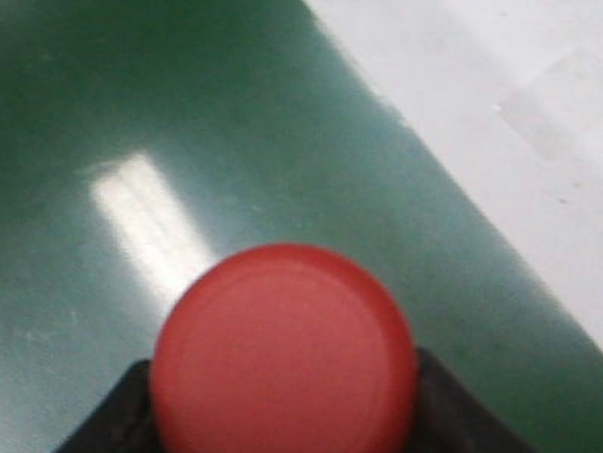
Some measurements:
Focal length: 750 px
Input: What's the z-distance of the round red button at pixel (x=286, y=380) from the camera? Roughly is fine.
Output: The camera is separated from the round red button at pixel (x=286, y=380) by 104 millimetres.
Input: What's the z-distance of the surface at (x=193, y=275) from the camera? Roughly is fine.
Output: The camera is separated from the surface at (x=193, y=275) by 207 millimetres.
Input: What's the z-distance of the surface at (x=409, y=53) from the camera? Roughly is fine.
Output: The camera is separated from the surface at (x=409, y=53) by 302 millimetres.
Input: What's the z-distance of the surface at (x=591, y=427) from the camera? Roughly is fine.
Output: The camera is separated from the surface at (x=591, y=427) by 191 millimetres.
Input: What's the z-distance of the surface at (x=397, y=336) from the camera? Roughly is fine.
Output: The camera is separated from the surface at (x=397, y=336) by 108 millimetres.
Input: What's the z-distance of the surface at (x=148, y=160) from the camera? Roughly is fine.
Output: The camera is separated from the surface at (x=148, y=160) by 217 millimetres.
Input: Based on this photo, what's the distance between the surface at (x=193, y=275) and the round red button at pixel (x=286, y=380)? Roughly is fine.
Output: Between the surface at (x=193, y=275) and the round red button at pixel (x=286, y=380), the distance is 107 millimetres.
